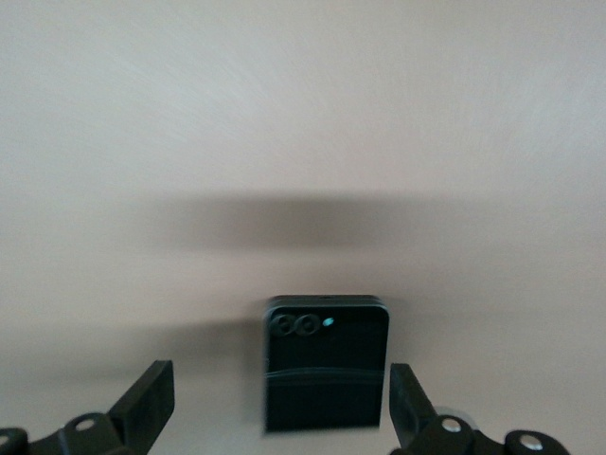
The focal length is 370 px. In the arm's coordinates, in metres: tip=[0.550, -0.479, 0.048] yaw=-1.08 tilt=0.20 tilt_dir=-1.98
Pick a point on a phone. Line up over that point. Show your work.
Phone: pixel (325, 340)
Spot straight below the gripper: (277, 327)
Offset right in the picture ≈ 0.026 m
Offset up in the picture ≈ -0.011 m
Picture right, in the arm's axes = (cos(yaw), sin(yaw)) = (cos(-1.08), sin(-1.08)) = (0.471, -0.882)
Picture up, in the arm's axes = (-sin(yaw), cos(yaw)) = (0.882, 0.471)
Move = offset right × picture right + offset up × picture up = 0.026 × (0.471, -0.882) + (-0.011) × (0.882, 0.471) = (0.003, -0.028) m
New position = tip + move = (0.550, -0.479) + (0.003, -0.028) = (0.553, -0.507) m
Length of the move = √(0.003² + (-0.028)²) = 0.028 m
Already lined up (within 0.02 m)? 0.028 ≥ 0.02, so no
